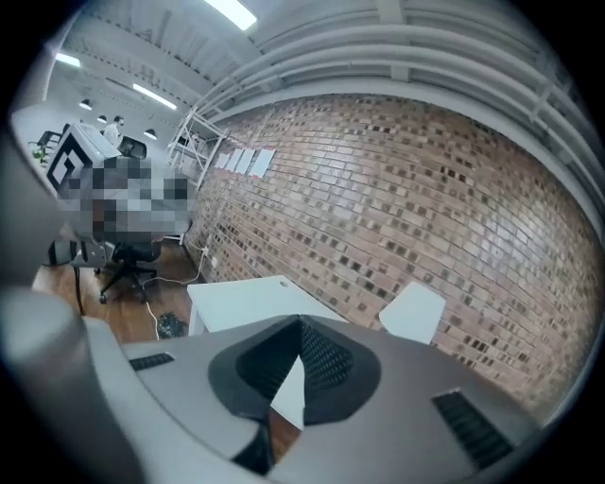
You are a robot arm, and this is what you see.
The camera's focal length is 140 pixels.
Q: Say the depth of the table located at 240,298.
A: 51.6 centimetres.
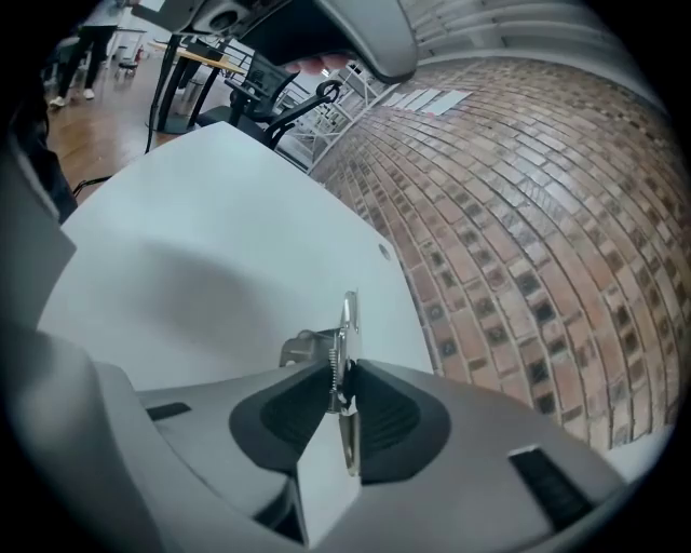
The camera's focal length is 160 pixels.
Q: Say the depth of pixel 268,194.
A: 21.8 centimetres.
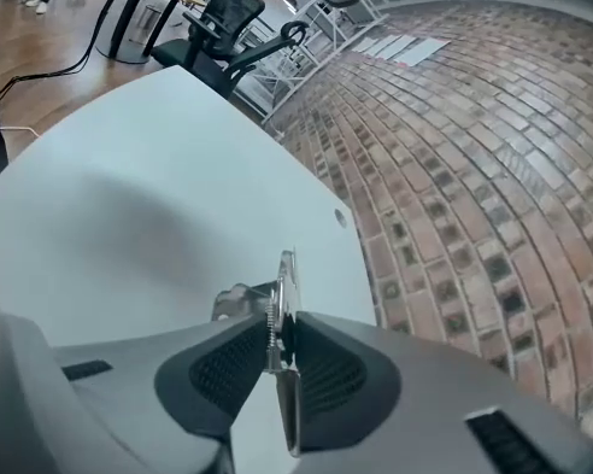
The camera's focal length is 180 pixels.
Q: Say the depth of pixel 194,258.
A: 15.8 centimetres.
